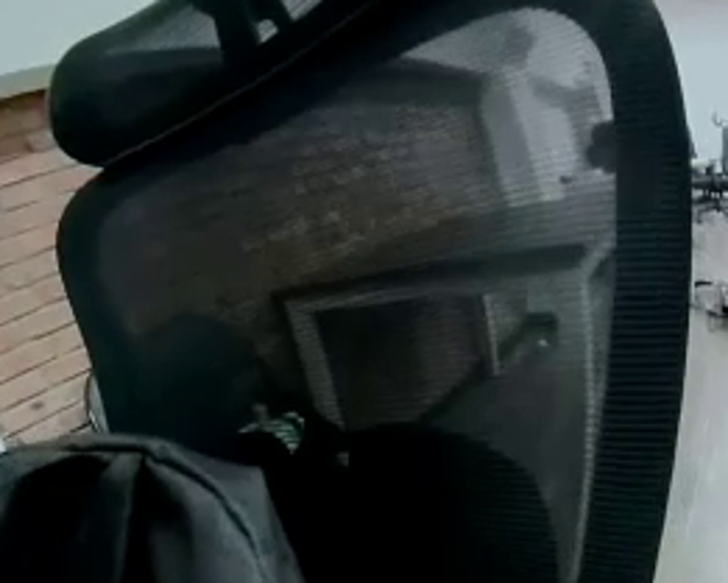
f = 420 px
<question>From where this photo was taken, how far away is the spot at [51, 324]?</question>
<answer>755 millimeters</answer>
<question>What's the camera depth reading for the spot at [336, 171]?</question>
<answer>301 millimeters</answer>
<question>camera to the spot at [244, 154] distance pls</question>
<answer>324 millimeters</answer>
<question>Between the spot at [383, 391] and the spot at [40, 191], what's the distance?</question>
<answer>908 millimeters</answer>
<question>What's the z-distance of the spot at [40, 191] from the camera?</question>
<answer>767 millimeters</answer>
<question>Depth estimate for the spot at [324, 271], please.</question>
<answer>304 millimeters</answer>
